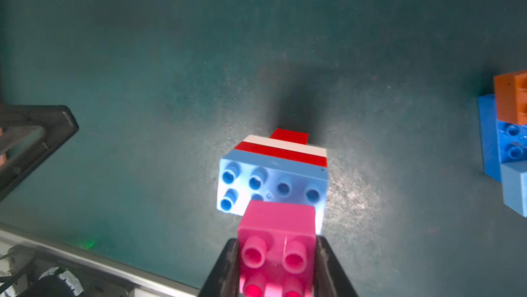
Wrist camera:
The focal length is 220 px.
<question>Suppose someone exchanges the positions of the blue brick at (520, 142) and the pink brick at (276, 227); where would the blue brick at (520, 142) sit relative to the pink brick at (276, 227) in the photo, left or right?</question>
<answer>left</answer>
<question>Which way in the image would the blue brick at (520, 142) need to slide to cover the pink brick at (276, 227), right or left?</question>
<answer>left</answer>
<question>A laser rangefinder at the camera fires one pulse that strikes both the pink brick at (276, 227) and the blue brick at (520, 142). Does the reflection off the pink brick at (276, 227) come back later?</question>
<answer>no</answer>
<question>If the pink brick at (276, 227) and the blue brick at (520, 142) swapped places, would the pink brick at (276, 227) end up farther from the camera than it is now?</question>
<answer>yes</answer>
